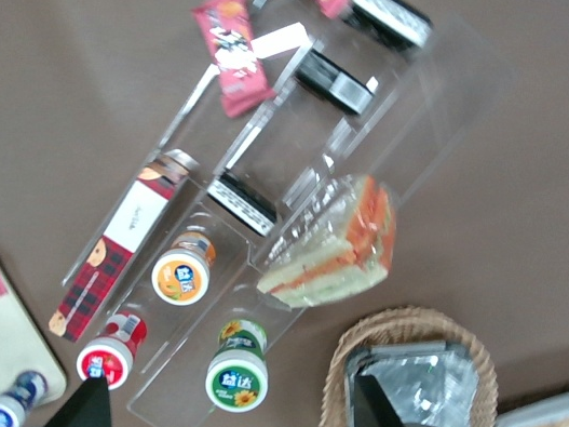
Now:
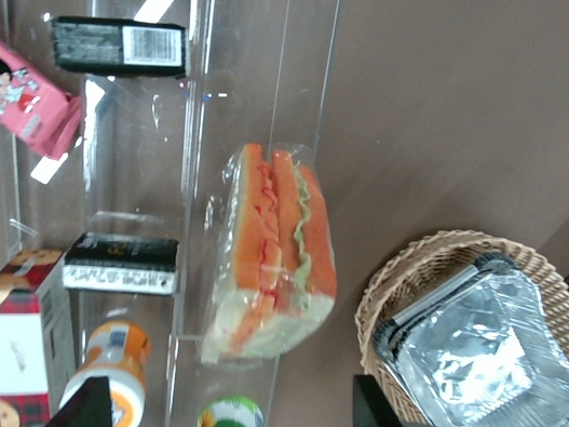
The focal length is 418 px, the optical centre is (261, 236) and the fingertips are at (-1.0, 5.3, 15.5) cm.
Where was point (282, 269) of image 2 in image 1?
[370, 244]
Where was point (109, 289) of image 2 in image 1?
[231, 209]
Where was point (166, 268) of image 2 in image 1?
[271, 218]
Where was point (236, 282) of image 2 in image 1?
[346, 235]
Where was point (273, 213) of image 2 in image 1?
[370, 217]
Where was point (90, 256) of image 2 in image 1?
[232, 184]
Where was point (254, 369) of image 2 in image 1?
[284, 311]
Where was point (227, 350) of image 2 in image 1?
[288, 282]
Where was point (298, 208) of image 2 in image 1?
[382, 223]
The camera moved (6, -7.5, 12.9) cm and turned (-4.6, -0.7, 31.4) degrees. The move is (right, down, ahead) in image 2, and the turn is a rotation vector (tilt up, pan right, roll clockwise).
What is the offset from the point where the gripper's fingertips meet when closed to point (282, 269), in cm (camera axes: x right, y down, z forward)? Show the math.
Match in image 1: (370, 244)
Lens distortion: small
With the camera's turn undone = (370, 244) rotated by (4.6, 0.7, -31.4) degrees = (355, 152)
Disparity in y = 152 − 269 = -117 px
Pixels from centre = 152 − 236 = -84 px
Depth = (focal length × move down − pixels from centre × move ahead) ÷ disparity = (418 × (-7.5) − (-84) × 12.9) ÷ (-117) = (-3135 − (-1083.6)) ÷ (-117) = -2051.4 ÷ (-117) = 17.5 cm
Right of the camera = (x − centre x) × depth ÷ focal length = (282 − 261) × 17.5 ÷ 418 = 0.9 cm
Down from the camera = (y − centre y) × depth ÷ focal length = (269 − 236) × 17.5 ÷ 418 = 1.4 cm
Offset = (right, down, depth) − fingertips = (0.9, 1.4, 17.5) − (-1.0, 5.3, 15.5) = (1.9, -3.9, 2.0) cm
If I closed now, would that point be between the fingertips? no
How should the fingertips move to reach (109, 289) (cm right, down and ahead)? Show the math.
Match in image 1: (231, 209)
Lens distortion: small
With the camera's turn undone = (231, 209) rotated by (4.6, 0.7, -31.4) degrees = (217, 195)
Disparity in x = 217 − 109 = 108 px
Pixels from centre = 217 − 261 = -44 px
Depth = (focal length × move right − pixels from centre × move ahead) ÷ disparity = (418 × 6 − (-44) × 12.9) ÷ 108 = (2508 − (-567.6)) ÷ 108 = 3075.6 ÷ 108 = 28.5 cm
Right of the camera = (x − centre x) × depth ÷ focal length = (109 − 261) × 28.5 ÷ 418 = -10.4 cm
Down from the camera = (y − centre y) × depth ÷ focal length = (289 − 236) × 28.5 ÷ 418 = 3.6 cm
Offset = (right, down, depth) − fingertips = (-10.4, 3.6, 28.5) − (-1.0, 5.3, 15.5) = (-9.4, -1.7, 13.0) cm
If I closed now, would that point be between the fingertips? no
